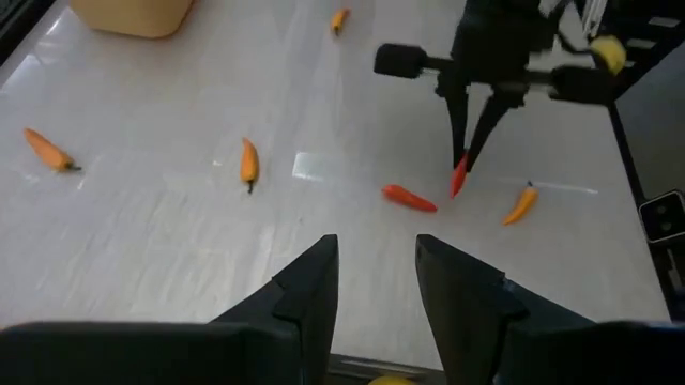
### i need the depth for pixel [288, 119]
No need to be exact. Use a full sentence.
The estimated depth of pixel [288, 119] from the camera is 39 centimetres.

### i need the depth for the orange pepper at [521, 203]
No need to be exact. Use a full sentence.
The estimated depth of the orange pepper at [521, 203] from the camera is 35 centimetres.

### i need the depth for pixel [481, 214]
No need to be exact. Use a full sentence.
The estimated depth of pixel [481, 214] from the camera is 35 centimetres.

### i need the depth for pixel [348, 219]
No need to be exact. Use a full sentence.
The estimated depth of pixel [348, 219] from the camera is 34 centimetres.

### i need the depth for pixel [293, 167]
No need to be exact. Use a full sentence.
The estimated depth of pixel [293, 167] from the camera is 36 centimetres.

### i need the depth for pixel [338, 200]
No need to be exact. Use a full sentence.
The estimated depth of pixel [338, 200] from the camera is 35 centimetres.

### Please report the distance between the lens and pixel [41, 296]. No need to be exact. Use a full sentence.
The distance from the camera to pixel [41, 296] is 28 centimetres.

